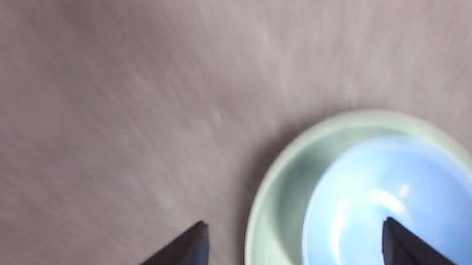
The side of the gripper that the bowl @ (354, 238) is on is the right.
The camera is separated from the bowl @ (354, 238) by 348 mm.
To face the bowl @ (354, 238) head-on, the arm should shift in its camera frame down.
